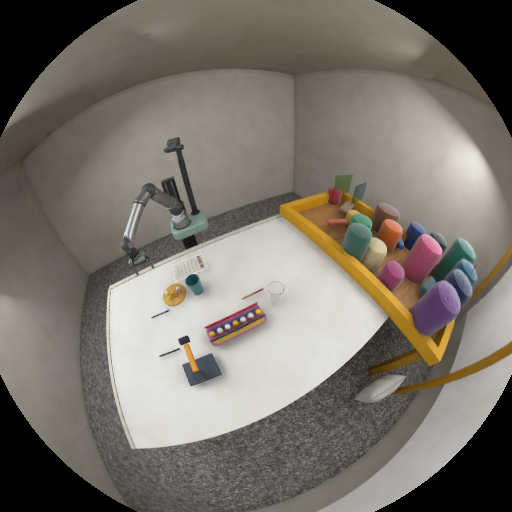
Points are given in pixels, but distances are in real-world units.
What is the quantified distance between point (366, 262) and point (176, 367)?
51.99 inches

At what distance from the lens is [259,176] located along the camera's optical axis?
2.880 metres

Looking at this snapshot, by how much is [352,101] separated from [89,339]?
4.766 meters

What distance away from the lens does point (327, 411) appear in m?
0.915

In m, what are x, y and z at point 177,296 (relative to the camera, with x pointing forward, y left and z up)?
(0.957, 0.486, -0.251)

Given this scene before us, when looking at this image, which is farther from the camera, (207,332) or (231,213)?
(231,213)

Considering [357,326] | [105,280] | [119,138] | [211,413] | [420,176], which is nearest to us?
[211,413]

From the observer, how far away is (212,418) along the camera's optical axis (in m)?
0.505

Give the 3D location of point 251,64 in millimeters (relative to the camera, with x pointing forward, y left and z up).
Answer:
(1240, 61, 2604)

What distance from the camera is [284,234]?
1.336 meters

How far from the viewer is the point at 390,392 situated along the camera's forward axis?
0.689 m

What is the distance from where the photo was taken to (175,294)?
95.7 centimetres

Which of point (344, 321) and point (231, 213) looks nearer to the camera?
point (344, 321)

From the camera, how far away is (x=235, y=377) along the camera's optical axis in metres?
0.656

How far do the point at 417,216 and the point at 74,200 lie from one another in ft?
15.236

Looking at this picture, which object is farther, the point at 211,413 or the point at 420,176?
the point at 420,176

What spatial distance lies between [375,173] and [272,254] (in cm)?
186.2

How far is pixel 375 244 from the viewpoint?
935mm

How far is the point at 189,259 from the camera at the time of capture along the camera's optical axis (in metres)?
1.201

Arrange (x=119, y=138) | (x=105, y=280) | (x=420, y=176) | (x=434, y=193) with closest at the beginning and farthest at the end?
(x=434, y=193)
(x=420, y=176)
(x=119, y=138)
(x=105, y=280)

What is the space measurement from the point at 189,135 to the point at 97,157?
1.380m

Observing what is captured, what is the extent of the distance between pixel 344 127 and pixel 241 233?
213.5 centimetres

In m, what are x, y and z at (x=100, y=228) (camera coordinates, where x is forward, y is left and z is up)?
(1.898, 2.499, 0.442)
